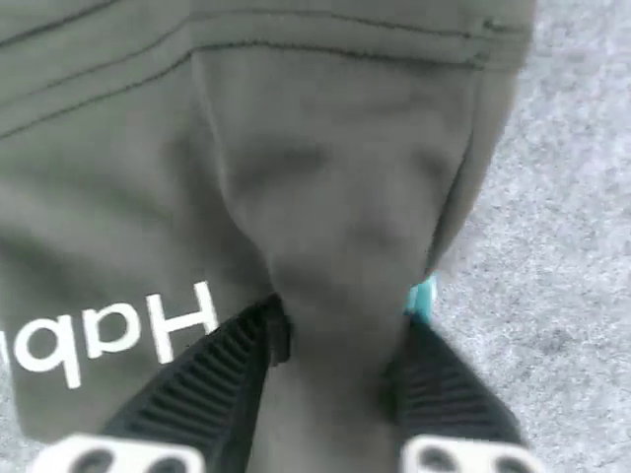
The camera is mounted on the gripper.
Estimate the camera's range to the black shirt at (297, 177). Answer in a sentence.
The picture puts the black shirt at (297, 177) at a depth of 13.8 centimeters.

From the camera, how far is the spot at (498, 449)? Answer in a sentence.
The picture puts the spot at (498, 449) at a depth of 7.6 centimeters.

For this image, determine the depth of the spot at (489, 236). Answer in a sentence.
The distance from the camera to the spot at (489, 236) comes out to 18.3 centimeters.

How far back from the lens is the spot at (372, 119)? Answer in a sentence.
The camera sees the spot at (372, 119) at a depth of 13.5 centimeters.

